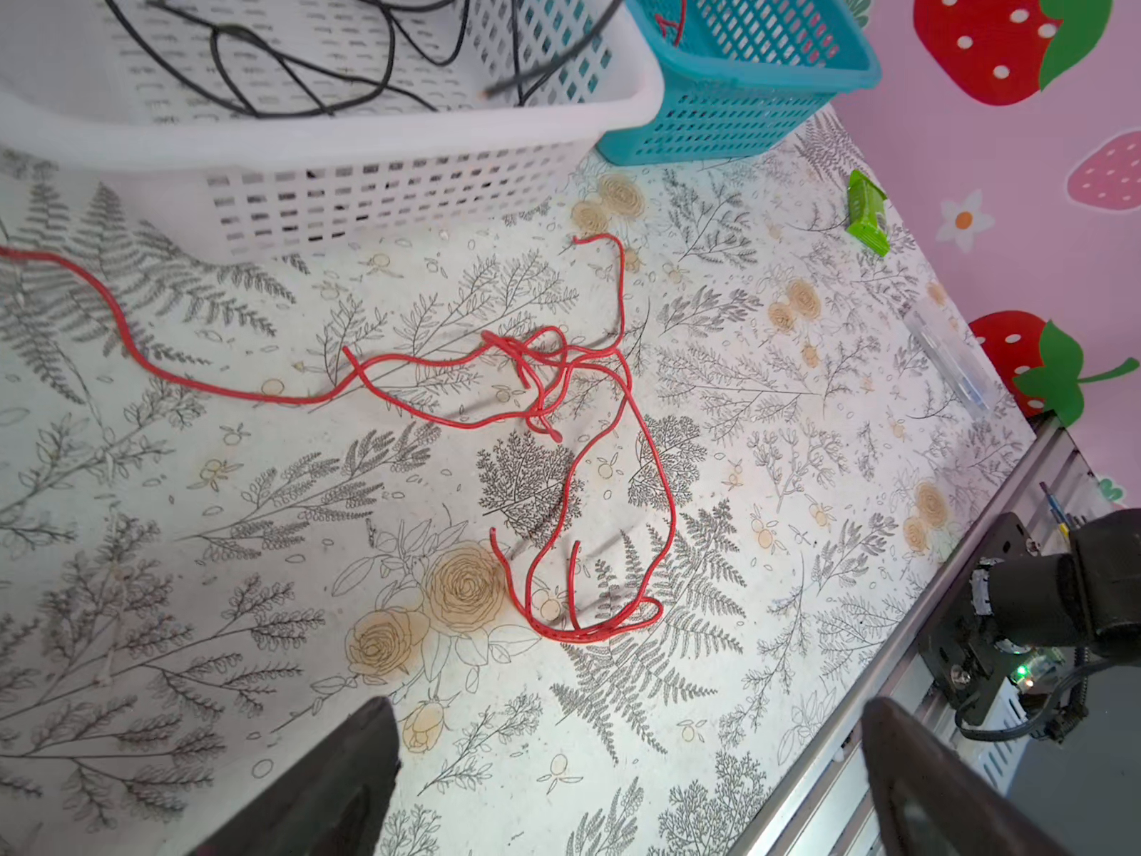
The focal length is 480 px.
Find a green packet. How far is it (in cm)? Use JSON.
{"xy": [864, 194], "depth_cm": 49.2}
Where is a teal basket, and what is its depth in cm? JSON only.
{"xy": [717, 114], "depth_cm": 34.1}
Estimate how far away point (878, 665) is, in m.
0.33
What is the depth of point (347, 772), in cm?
7.7
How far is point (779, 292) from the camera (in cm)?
40.6
